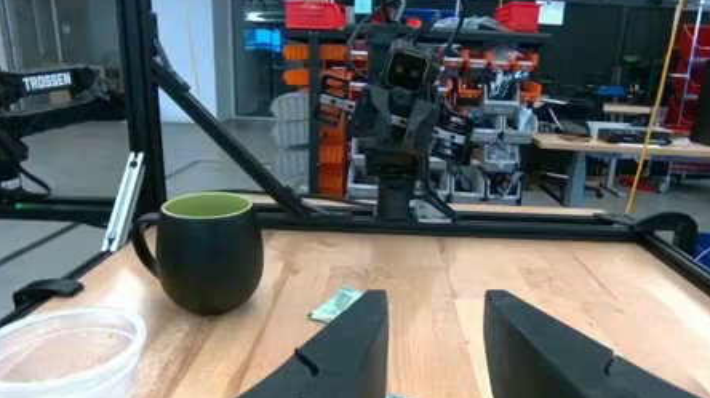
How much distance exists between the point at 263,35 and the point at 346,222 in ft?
16.362

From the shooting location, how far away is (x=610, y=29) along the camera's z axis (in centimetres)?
437.7

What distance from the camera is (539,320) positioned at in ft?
0.283

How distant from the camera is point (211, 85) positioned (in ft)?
17.915

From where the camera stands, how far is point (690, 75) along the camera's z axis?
358.5cm

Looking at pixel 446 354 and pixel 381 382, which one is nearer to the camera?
pixel 381 382

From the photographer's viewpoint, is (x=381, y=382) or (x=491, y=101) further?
(x=491, y=101)

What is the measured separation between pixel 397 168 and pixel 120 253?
38.1cm

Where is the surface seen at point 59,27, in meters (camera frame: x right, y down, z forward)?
(-2.857, -1.655, 5.217)

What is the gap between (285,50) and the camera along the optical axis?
8.794 ft

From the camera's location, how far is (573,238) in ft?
2.428

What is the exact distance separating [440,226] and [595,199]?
128.20 inches

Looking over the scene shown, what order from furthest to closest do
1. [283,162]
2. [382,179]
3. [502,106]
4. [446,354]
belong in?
[283,162] > [502,106] > [382,179] > [446,354]

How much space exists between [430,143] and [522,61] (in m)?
1.777

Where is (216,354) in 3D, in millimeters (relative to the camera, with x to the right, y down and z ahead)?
(-118, 133, 444)

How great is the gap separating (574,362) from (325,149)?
2709 mm

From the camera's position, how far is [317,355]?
0.074 m

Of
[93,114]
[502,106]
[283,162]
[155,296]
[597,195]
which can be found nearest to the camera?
[155,296]

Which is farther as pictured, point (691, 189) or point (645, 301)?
point (691, 189)

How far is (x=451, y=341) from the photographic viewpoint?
468 millimetres

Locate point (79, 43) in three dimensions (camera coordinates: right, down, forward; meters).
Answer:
(-2.697, -1.514, 5.256)

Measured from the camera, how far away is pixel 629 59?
13.609 ft

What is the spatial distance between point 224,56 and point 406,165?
513.4cm
